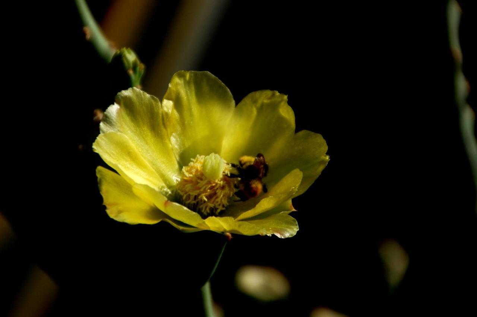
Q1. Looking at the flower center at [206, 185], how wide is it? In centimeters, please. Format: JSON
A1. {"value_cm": 1.5}

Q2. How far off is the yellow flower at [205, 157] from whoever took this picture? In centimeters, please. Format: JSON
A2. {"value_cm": 19.0}

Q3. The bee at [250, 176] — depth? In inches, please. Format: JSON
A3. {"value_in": 7.3}

